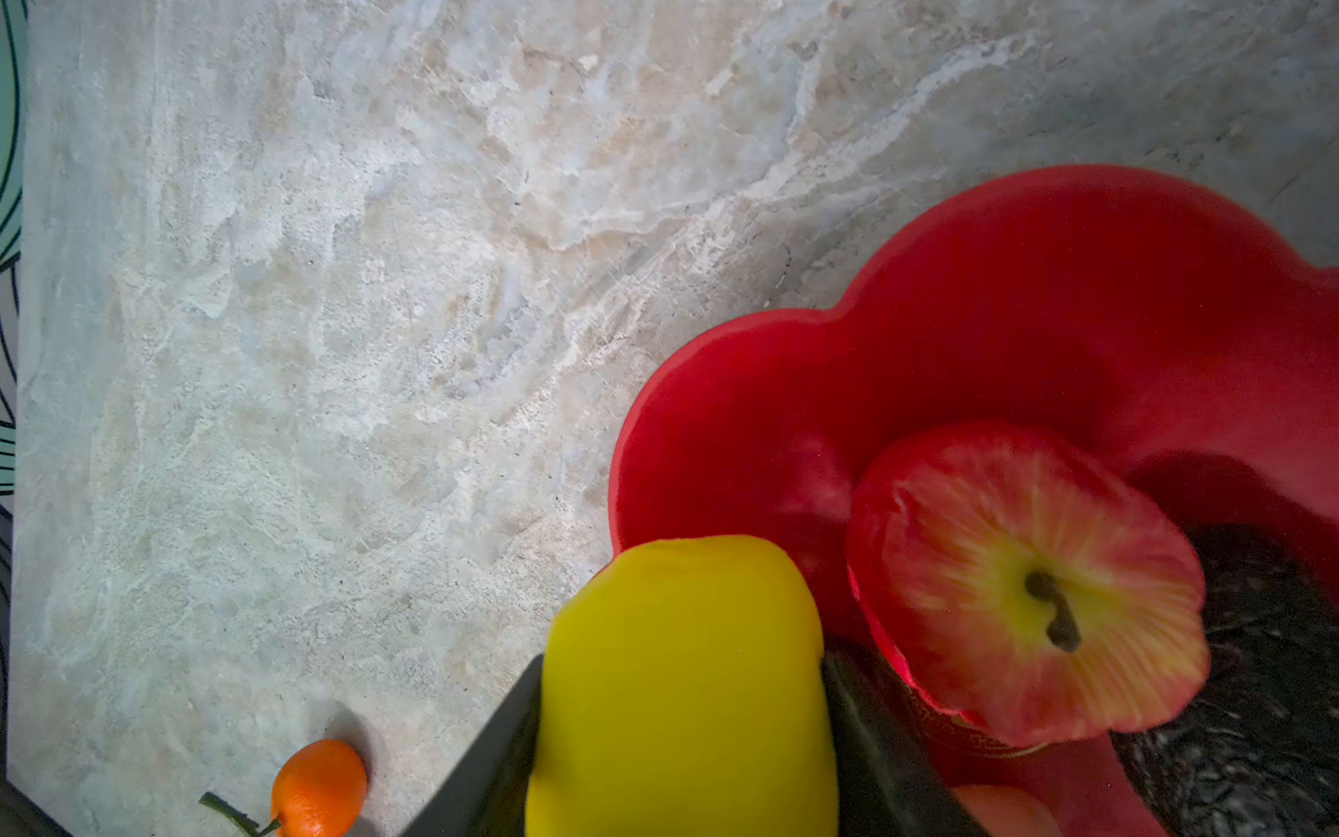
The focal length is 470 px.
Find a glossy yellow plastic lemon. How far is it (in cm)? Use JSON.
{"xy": [685, 736], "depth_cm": 7.3}
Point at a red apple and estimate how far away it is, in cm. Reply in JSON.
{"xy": [1029, 579], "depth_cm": 9.1}
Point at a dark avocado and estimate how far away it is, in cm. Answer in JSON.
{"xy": [1234, 771], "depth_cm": 9.8}
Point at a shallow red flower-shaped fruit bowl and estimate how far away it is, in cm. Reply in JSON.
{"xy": [1085, 300], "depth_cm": 10.9}
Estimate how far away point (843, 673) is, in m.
0.087
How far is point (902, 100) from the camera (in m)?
0.153
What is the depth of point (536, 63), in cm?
18.9
